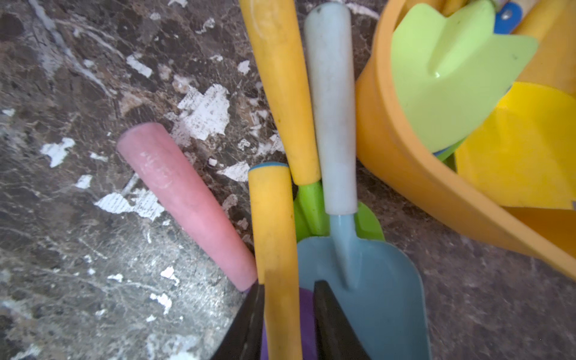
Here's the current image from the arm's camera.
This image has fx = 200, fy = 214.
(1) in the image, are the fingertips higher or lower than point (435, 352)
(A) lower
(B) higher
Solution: (B)
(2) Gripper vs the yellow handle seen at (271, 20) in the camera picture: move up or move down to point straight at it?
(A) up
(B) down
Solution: (A)
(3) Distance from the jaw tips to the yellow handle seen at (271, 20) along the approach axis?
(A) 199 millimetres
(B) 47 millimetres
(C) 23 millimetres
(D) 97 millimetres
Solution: (B)
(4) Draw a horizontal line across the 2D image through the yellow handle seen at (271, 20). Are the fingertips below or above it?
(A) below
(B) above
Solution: (A)
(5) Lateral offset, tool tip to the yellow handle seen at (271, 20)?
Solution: 7 millimetres left
